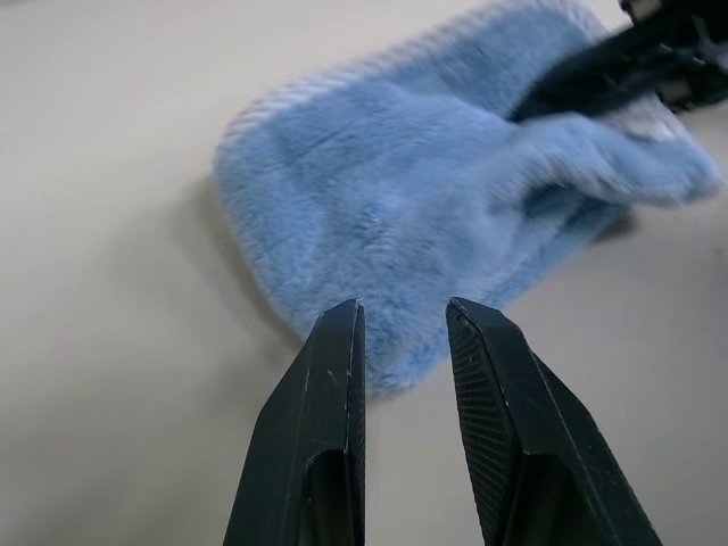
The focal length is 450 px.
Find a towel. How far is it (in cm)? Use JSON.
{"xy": [433, 193], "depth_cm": 15.2}
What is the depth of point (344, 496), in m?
0.06
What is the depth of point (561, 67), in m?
0.18
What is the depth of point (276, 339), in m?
0.15
